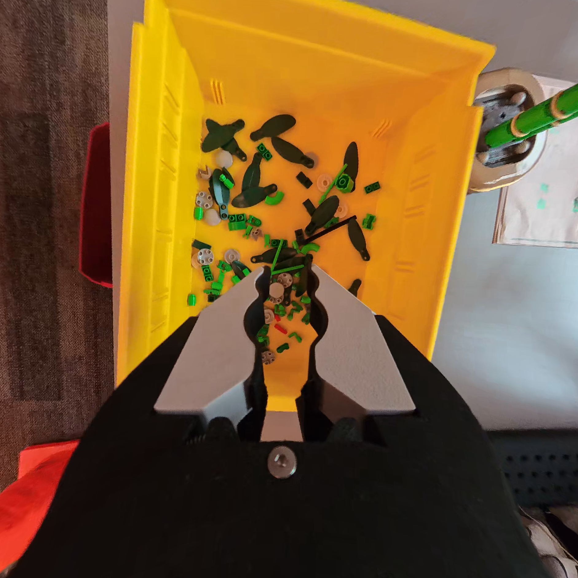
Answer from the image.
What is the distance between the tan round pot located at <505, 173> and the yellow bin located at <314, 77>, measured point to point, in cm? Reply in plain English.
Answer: The real-world distance between the tan round pot located at <505, 173> and the yellow bin located at <314, 77> is approximately 18.8 centimeters.
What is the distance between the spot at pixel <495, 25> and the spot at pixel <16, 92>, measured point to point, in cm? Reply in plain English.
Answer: The real-world distance between the spot at pixel <495, 25> and the spot at pixel <16, 92> is approximately 124.7 centimeters.
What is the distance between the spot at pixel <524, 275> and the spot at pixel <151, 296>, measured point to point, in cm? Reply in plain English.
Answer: The real-world distance between the spot at pixel <524, 275> and the spot at pixel <151, 296> is approximately 40.4 centimeters.
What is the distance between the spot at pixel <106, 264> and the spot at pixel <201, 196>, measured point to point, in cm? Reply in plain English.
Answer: The real-world distance between the spot at pixel <106, 264> and the spot at pixel <201, 196> is approximately 63.5 centimeters.
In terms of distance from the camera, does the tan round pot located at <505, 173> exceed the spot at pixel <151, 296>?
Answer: Yes.
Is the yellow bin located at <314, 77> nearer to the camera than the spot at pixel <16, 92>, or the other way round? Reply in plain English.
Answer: Comparing how far the spot at pixel <16, 92> and the yellow bin located at <314, 77> are from the camera, the nearer is the yellow bin located at <314, 77>.
